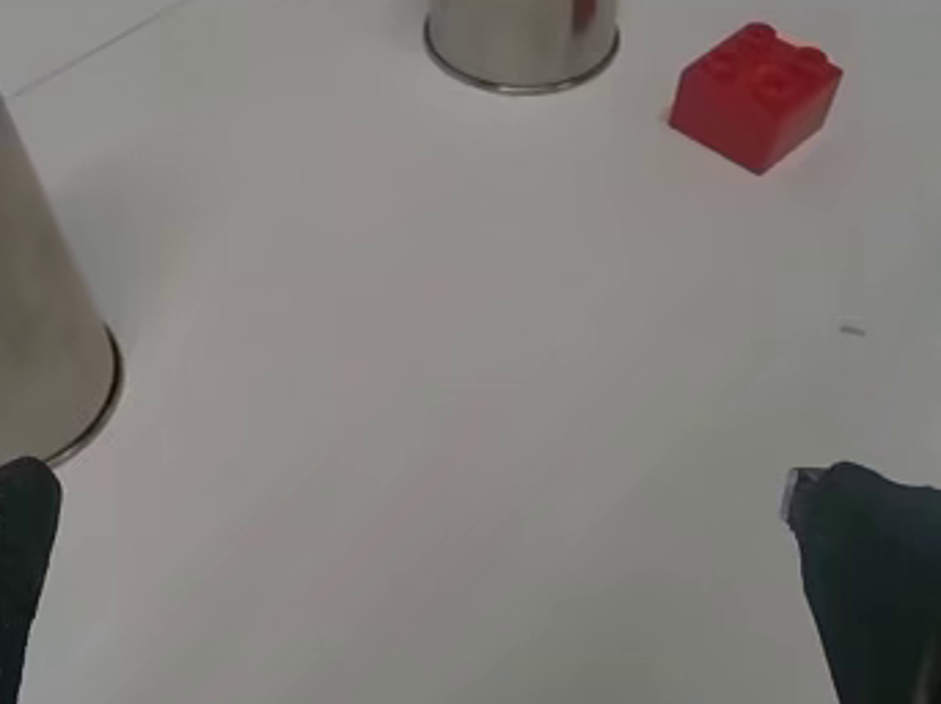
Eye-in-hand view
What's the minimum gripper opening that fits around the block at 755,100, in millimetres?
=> 38 mm
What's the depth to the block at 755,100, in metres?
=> 0.285 m
